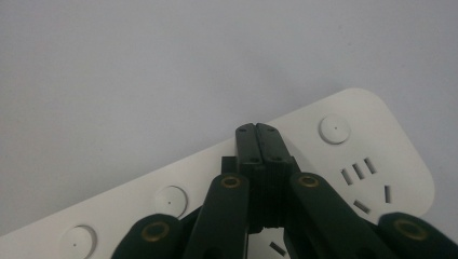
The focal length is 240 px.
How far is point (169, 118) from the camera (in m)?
0.148
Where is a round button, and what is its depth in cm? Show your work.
Location: (334, 126)
Edge pixels: (320, 129), (350, 129)
Apparent span = 350 - 320 = 30 px
Real span ≈ 1.4 cm
Distance from the camera = focal length × real span / apparent span = 240 × 1.4 / 30 = 11.2 cm
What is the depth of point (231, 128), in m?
0.146
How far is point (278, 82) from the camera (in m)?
0.155
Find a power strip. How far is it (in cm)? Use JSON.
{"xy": [349, 145], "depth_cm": 11.0}
